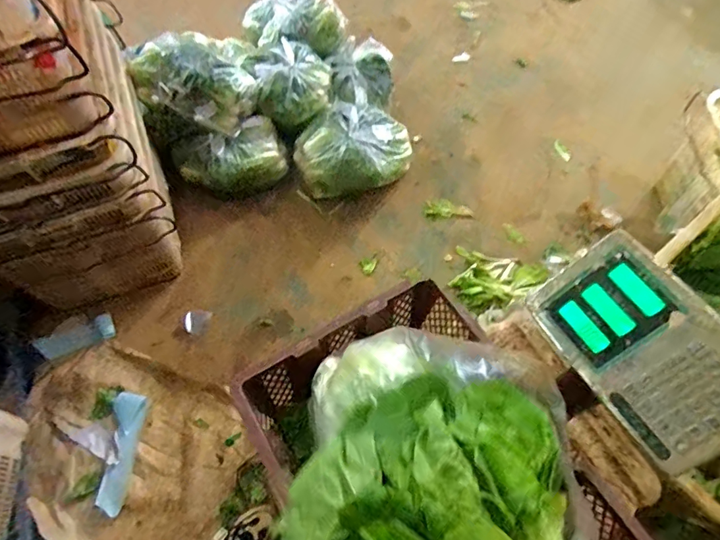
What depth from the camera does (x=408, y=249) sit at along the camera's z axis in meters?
1.530

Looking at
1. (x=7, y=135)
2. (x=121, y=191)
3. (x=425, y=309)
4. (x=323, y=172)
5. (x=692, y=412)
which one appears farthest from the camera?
(x=323, y=172)

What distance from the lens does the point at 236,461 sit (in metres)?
1.208

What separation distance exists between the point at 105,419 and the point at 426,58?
178.6cm

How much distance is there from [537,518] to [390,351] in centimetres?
24.0

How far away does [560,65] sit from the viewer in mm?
1967

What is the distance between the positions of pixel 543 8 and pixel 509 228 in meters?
1.308

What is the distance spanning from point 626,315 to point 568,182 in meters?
1.290

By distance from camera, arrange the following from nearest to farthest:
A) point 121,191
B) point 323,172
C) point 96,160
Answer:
point 96,160, point 121,191, point 323,172

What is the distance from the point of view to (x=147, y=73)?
54.41 inches

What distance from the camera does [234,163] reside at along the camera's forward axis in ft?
4.940

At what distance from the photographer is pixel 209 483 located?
1183mm

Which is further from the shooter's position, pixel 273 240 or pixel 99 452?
pixel 273 240

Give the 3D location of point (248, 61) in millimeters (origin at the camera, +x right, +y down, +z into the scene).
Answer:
(-381, -713, 1576)

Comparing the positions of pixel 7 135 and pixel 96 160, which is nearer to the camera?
pixel 7 135

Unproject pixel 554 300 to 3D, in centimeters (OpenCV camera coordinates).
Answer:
(23.9, 3.8, 56.5)

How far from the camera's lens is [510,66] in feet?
6.357

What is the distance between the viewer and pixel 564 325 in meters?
0.559

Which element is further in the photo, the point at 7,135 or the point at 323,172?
the point at 323,172

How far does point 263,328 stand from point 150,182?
0.518 meters

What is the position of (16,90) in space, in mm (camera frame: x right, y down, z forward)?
(-598, -313, 802)

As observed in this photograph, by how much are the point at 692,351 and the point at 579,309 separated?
117mm

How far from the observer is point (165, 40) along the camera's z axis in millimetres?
1451
